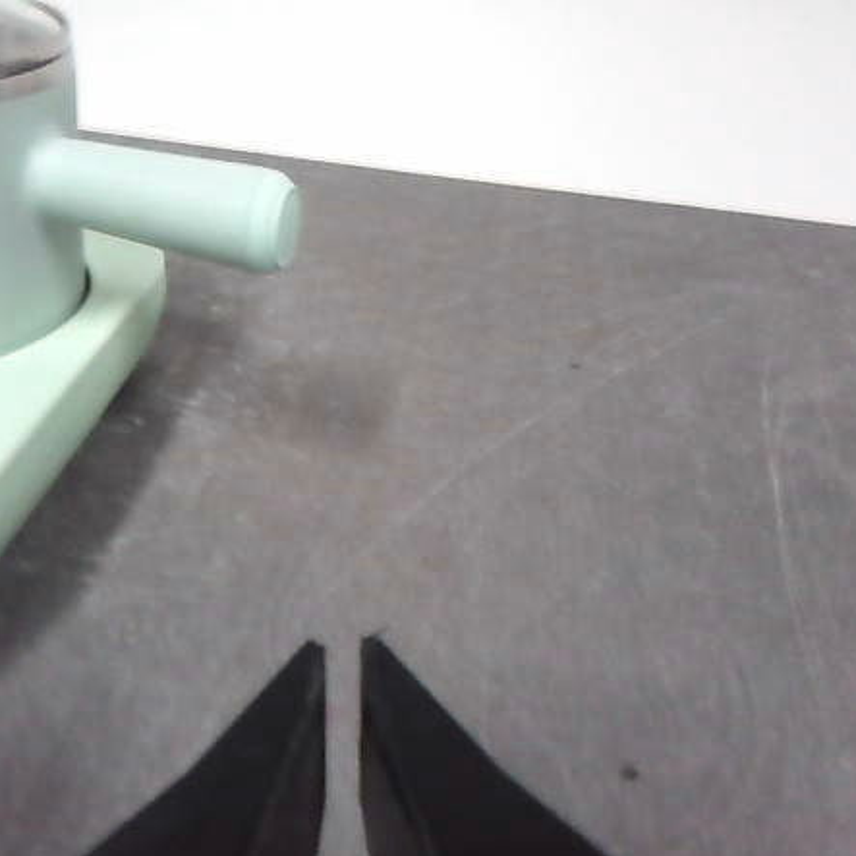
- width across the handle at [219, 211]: 2.9 centimeters
